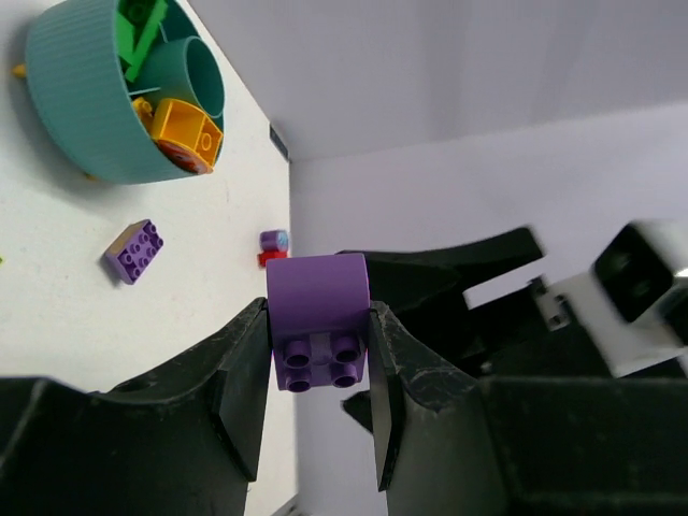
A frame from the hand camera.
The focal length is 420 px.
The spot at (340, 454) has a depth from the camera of 81 cm.
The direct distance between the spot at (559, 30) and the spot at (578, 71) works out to 12 cm.
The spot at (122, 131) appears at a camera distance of 30 cm.
